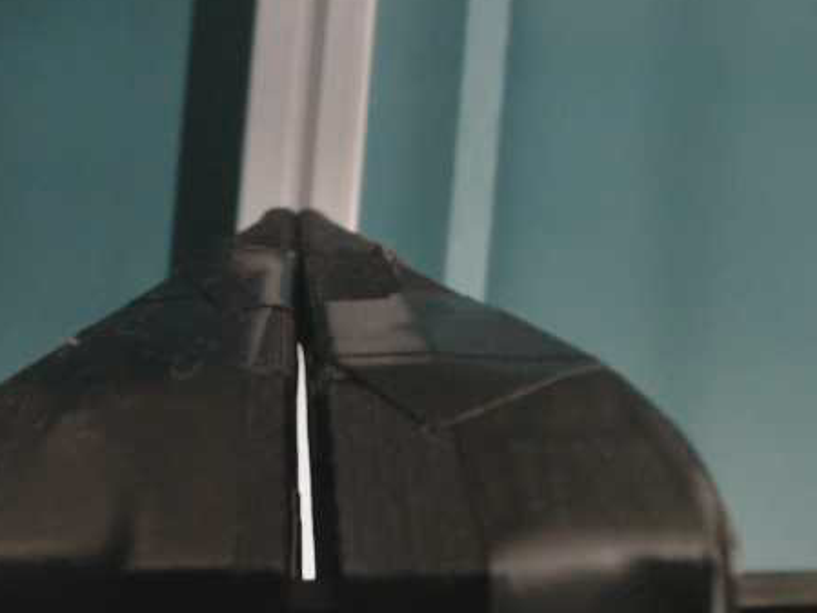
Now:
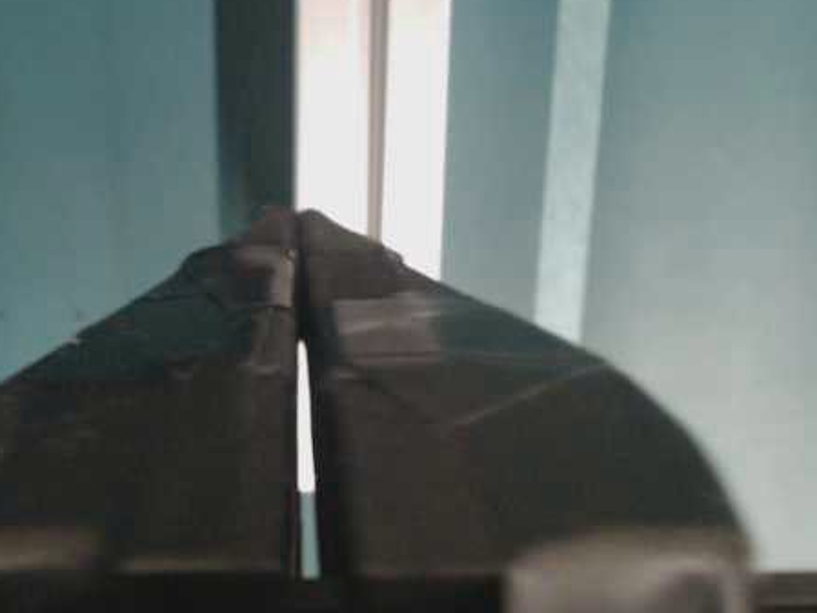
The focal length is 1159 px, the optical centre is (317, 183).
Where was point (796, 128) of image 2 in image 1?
[649, 365]
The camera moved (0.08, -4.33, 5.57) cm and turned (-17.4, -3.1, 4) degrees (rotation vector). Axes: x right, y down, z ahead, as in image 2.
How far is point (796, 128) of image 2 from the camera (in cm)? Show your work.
Match in image 1: (649, 365)
Lens distortion: small
With the camera's turn undone = (649, 365) rotated by (17.4, 3.1, -4) degrees = (719, -16)
Disparity in y = -16 − 128 = -144 px
Pixels from centre = -16 − 183 = -199 px
Depth = (focal length × move down − pixels from centre × move ahead) / disparity = (1159 × (-4.33) − (-199) × 5.57) / (-144) = (-5018.47 − (-1108.43)) / (-144) = -3910.04 / (-144) = 27.2 cm
